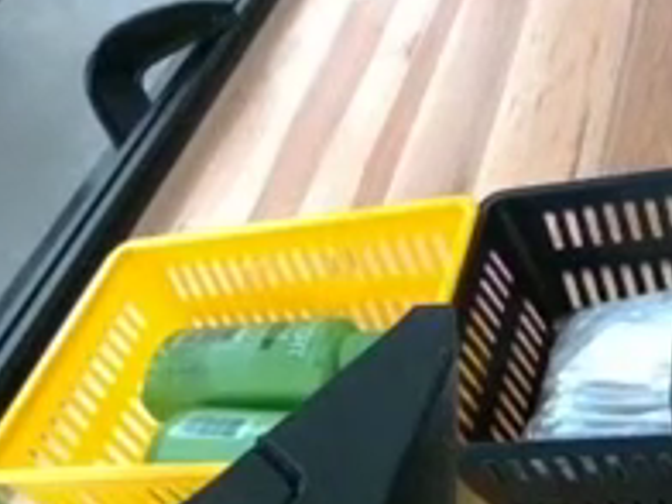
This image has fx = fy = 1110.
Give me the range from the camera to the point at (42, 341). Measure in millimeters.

512 millimeters

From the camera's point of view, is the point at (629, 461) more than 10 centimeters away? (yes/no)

Yes

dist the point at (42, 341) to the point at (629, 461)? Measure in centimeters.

30.7 centimeters

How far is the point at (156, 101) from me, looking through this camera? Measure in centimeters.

64.2 centimeters

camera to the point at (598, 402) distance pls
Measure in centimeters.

31.2 centimeters

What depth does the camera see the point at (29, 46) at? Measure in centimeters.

353.6 centimeters

